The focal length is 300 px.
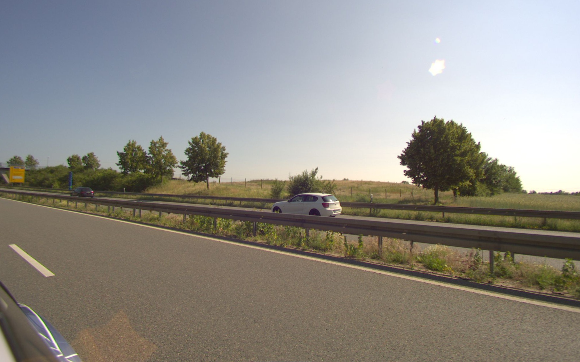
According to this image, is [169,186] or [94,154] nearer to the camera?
[169,186]

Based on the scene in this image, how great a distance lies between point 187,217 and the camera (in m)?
13.0

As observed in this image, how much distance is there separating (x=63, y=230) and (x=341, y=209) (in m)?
11.1

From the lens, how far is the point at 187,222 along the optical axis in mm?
11721

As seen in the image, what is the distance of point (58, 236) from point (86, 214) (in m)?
8.09

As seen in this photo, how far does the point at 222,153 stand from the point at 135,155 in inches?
1161

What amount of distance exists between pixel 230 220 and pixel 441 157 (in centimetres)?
2063

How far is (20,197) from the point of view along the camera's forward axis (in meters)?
30.9

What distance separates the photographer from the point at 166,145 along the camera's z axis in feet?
157

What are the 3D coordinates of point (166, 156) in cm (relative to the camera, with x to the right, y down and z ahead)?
(-1899, -360, 4816)

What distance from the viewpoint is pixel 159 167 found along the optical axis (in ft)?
160

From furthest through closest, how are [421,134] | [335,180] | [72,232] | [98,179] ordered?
[98,179], [421,134], [335,180], [72,232]

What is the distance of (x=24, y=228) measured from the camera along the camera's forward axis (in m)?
10.7

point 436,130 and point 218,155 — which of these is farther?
point 218,155

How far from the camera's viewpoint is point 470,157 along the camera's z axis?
84.5 ft

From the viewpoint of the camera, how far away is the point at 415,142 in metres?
25.9

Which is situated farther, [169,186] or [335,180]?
[169,186]

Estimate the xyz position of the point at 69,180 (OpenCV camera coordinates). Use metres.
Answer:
(-49.12, 0.03, 68.64)

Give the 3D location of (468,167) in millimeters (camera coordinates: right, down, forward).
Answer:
(14906, -953, 24513)

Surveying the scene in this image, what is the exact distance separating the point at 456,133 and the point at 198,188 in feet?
106

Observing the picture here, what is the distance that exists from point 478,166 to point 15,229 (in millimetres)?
37204

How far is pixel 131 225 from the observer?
37.5 feet

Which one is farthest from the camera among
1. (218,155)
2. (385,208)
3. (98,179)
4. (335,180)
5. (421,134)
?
(98,179)
